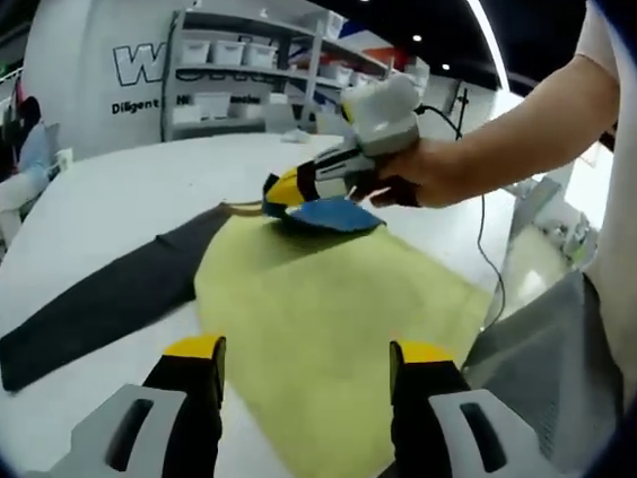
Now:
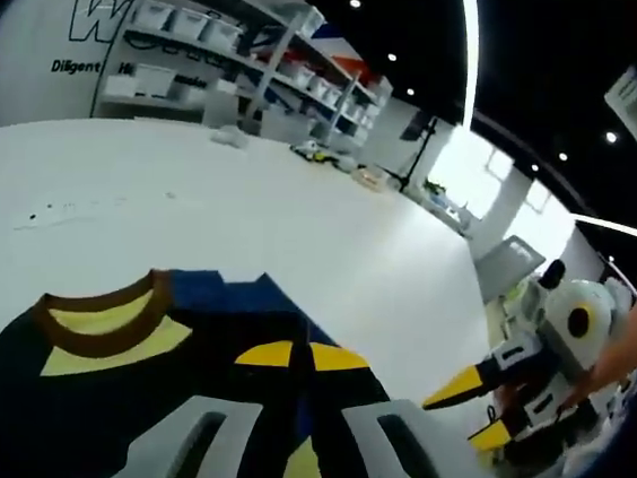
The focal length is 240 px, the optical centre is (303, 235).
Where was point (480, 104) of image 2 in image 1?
[514, 66]
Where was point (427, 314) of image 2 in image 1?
[442, 219]
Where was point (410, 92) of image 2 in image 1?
[446, 67]
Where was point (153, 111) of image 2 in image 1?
[220, 129]
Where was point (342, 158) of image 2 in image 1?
hidden
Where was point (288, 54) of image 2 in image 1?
[323, 58]
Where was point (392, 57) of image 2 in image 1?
[417, 37]
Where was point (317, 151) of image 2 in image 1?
hidden
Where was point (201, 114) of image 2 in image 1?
[263, 125]
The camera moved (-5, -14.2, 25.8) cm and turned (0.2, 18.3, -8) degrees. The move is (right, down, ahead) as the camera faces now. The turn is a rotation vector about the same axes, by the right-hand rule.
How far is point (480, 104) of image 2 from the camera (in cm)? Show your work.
Same point in image 1: (514, 66)
Lens distortion: too large to triangulate
Estimated depth ≈ 327.0 cm
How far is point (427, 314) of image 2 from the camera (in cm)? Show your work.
Same point in image 1: (442, 219)
Lens distortion: too large to triangulate
Estimated depth ≈ 36.6 cm
